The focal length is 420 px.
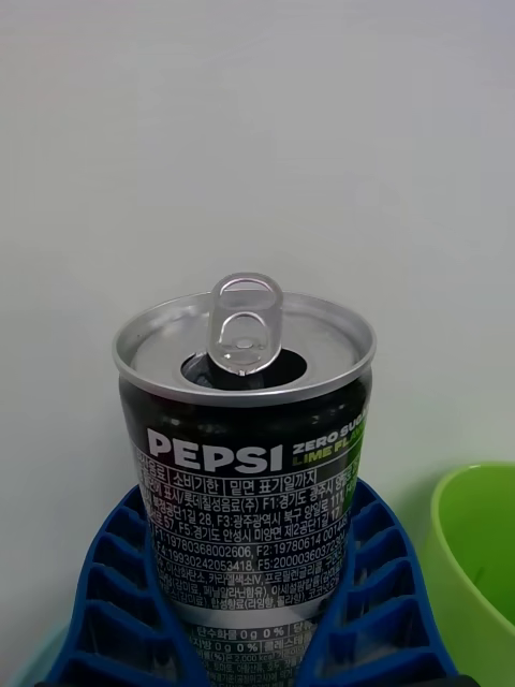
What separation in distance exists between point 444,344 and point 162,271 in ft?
0.590

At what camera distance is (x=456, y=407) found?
0.289 meters

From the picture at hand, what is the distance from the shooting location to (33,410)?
0.555 ft

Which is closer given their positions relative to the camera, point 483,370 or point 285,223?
point 285,223

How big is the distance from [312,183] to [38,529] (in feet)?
0.650

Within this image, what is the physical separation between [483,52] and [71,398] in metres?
0.232

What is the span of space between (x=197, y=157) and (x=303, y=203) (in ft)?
0.161

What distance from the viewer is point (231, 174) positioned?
0.531 feet

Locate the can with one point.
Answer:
(244, 451)

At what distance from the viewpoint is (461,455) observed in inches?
12.53

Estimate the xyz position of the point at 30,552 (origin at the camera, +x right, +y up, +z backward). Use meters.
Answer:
(-0.106, -0.097, -0.196)

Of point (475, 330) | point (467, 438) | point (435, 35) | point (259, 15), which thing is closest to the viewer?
point (259, 15)

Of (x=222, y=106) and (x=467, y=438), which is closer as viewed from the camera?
(x=222, y=106)

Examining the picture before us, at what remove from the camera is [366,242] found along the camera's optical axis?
202mm

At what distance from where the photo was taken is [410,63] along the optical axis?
17.2cm

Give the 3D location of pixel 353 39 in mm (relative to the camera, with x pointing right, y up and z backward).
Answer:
(37, 117, -159)

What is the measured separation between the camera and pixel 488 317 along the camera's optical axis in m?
0.264

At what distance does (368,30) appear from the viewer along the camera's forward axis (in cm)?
16.0
